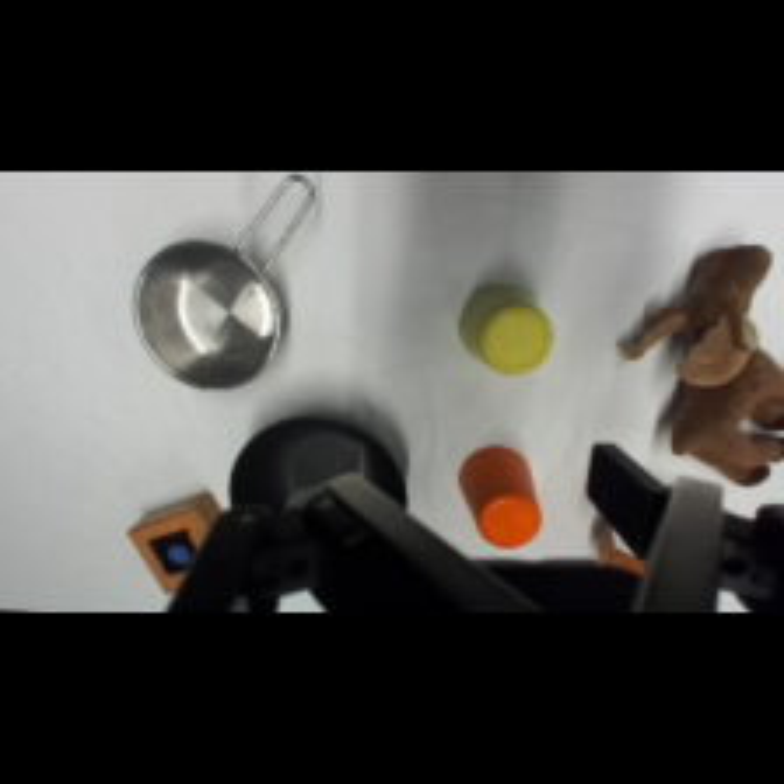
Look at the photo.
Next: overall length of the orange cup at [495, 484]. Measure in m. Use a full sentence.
The longest visible dimension of the orange cup at [495, 484] is 0.097 m.
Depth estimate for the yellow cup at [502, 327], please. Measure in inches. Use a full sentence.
The range from the camera to the yellow cup at [502, 327] is 13.2 in.
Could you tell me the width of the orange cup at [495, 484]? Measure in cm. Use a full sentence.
The orange cup at [495, 484] measures 6.3 cm across.
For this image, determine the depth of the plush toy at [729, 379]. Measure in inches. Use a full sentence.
The range from the camera to the plush toy at [729, 379] is 14.5 in.
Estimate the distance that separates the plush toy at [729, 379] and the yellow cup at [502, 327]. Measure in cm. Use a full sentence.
Going straight from the plush toy at [729, 379] to the yellow cup at [502, 327] covers 21.3 cm.
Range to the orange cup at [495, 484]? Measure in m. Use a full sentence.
From the viewpoint of this photo, the orange cup at [495, 484] is 0.397 m away.
